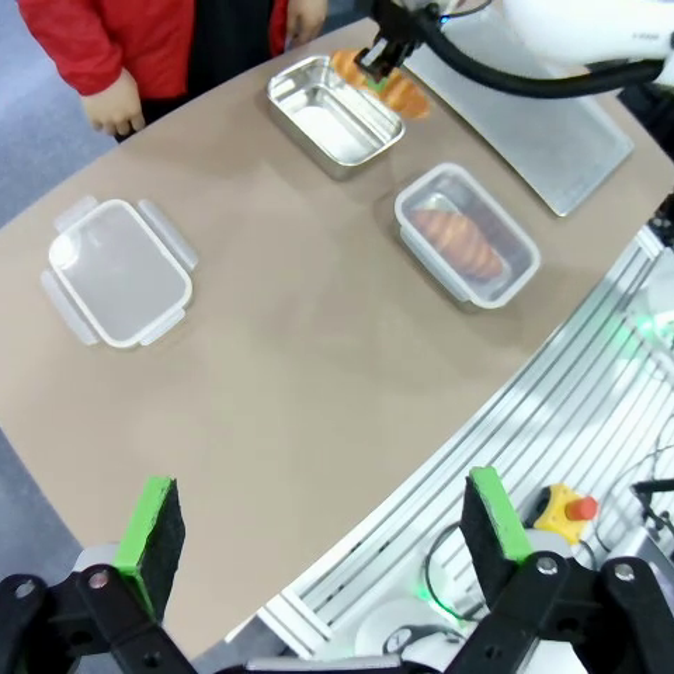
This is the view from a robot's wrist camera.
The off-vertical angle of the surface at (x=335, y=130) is 90°.
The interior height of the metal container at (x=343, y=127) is 0.051 m.
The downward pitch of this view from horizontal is 72°.
